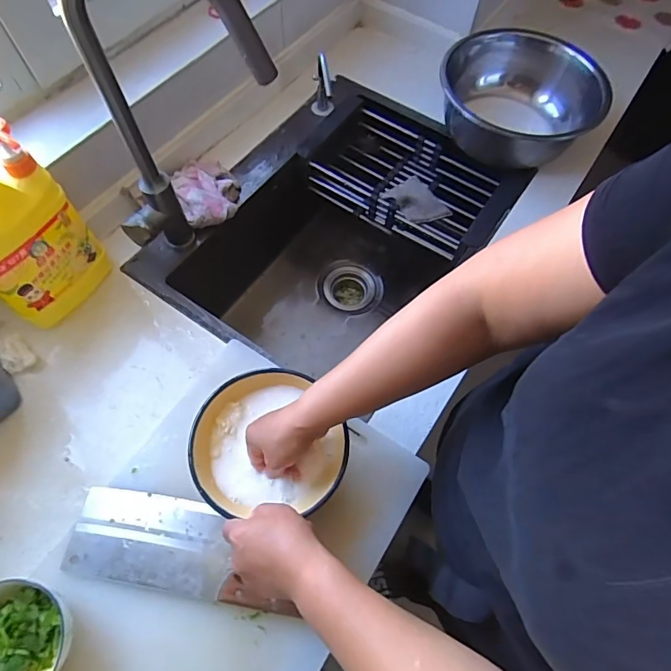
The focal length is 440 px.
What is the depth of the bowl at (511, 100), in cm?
76.9
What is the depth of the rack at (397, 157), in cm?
84.1
